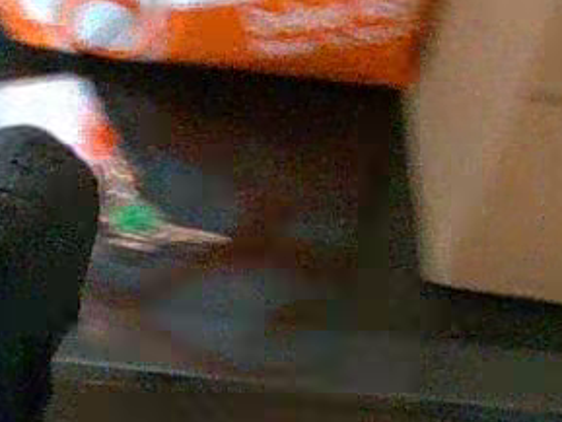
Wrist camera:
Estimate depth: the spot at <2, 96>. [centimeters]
43.6 cm
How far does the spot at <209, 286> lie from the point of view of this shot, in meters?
0.367 m
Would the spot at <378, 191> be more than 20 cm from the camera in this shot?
yes
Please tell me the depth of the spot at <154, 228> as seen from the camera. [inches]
15.0 in
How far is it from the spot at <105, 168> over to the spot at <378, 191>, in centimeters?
14.4 cm
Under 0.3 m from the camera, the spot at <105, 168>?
no
